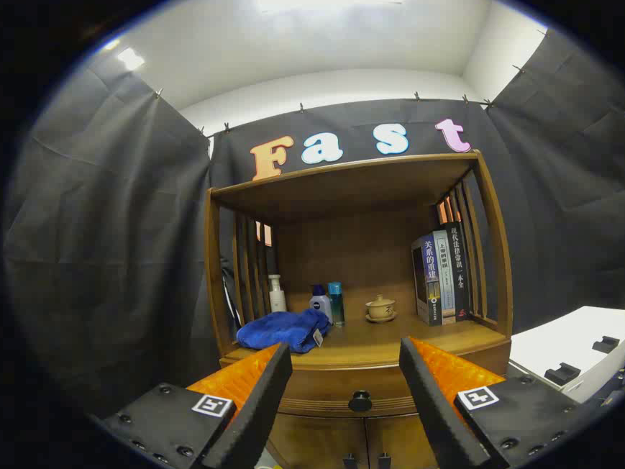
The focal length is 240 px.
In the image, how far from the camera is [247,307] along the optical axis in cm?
56.6

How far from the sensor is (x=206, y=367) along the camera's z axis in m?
0.90

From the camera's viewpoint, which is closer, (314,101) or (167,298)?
(167,298)

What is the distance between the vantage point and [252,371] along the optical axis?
101 mm

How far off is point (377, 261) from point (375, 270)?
0.115ft

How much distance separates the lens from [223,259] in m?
1.30

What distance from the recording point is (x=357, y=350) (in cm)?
40.9

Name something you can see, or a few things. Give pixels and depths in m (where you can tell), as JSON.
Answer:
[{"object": "blue cloth", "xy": [283, 330], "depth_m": 0.453}, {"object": "white bottle", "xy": [277, 294], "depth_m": 0.676}, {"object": "white box", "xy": [577, 355]}, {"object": "closed drawer", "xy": [351, 391], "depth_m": 0.324}, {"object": "lidded teacup", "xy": [380, 308], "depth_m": 0.604}]

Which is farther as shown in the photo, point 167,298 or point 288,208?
point 167,298

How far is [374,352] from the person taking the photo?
0.38m

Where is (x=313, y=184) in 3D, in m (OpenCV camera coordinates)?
(0.001, -0.125, 0.503)

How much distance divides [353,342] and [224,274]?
1005mm

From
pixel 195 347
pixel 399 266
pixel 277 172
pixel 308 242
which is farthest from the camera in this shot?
pixel 277 172

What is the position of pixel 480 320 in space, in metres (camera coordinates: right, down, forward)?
(0.370, 0.217, 0.392)

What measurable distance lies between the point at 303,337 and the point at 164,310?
75.2 centimetres

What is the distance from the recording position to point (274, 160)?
158.4 cm

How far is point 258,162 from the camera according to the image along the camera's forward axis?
1.61 metres

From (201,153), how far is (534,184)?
94.38 inches
